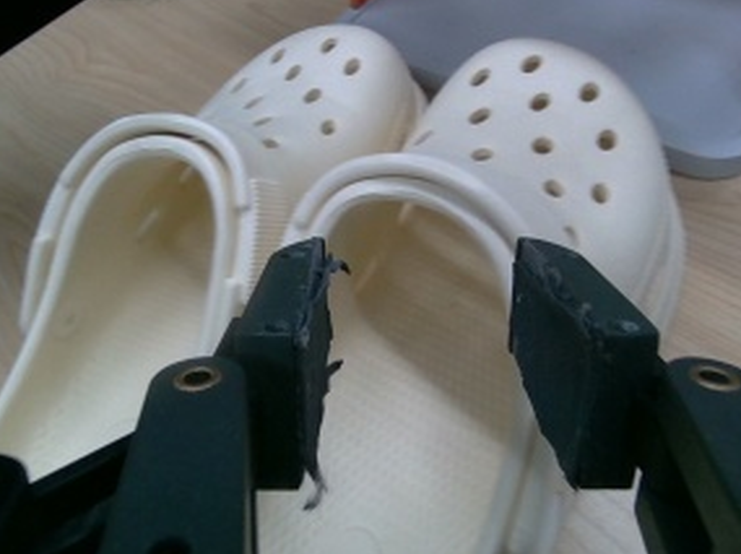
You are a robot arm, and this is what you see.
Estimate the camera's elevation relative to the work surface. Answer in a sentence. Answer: It's 202 mm up.
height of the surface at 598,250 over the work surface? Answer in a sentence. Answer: It's 58 mm up.
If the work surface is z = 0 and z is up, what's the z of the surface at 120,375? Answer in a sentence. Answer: It's 30 mm up.
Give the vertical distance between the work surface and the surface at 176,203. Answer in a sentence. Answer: Its height is 49 mm.
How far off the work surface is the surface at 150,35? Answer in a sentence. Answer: Its height is 0 mm.
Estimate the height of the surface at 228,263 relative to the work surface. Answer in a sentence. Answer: It's 81 mm up.
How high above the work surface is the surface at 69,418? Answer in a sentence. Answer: It's 33 mm up.
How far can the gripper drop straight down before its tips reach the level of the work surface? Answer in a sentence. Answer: I'd estimate 107 mm.
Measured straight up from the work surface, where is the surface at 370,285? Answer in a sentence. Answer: Its height is 29 mm.
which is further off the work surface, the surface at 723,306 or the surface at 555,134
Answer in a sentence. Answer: It's the surface at 555,134.
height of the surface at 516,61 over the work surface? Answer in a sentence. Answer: Its height is 66 mm.
